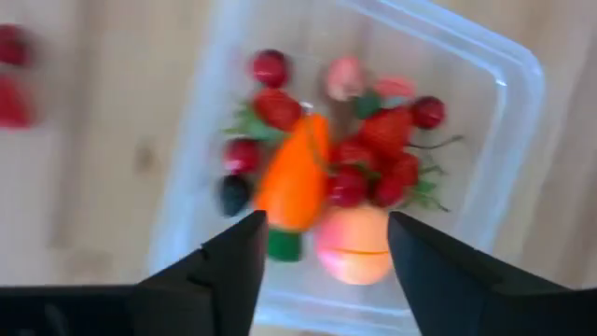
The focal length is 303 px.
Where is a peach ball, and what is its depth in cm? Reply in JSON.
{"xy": [354, 244], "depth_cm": 17.2}
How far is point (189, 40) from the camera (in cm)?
18.4
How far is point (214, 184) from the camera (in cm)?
20.0
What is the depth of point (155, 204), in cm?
19.5
